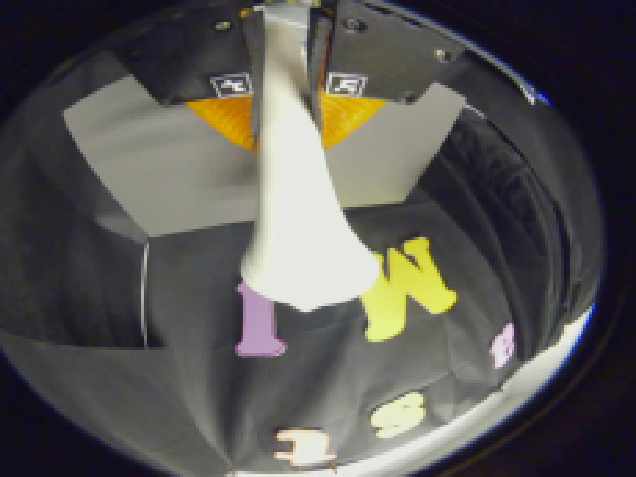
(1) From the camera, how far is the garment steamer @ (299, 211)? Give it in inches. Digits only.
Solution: 4.7
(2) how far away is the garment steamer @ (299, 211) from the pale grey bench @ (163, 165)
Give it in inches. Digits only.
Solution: 7.5
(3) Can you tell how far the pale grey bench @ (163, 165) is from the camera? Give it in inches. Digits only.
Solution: 7.2
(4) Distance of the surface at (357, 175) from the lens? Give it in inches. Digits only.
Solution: 12.9
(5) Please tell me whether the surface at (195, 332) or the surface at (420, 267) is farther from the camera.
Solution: surface at (420, 267)
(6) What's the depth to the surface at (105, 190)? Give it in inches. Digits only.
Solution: 15.6
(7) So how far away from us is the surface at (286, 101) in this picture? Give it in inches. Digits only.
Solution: 3.6
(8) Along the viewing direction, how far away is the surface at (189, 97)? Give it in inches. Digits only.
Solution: 2.1
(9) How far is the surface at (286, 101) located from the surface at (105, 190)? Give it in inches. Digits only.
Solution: 28.3
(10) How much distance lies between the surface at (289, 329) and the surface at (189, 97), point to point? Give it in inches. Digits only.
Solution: 25.1
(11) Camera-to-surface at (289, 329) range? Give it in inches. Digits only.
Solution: 22.5
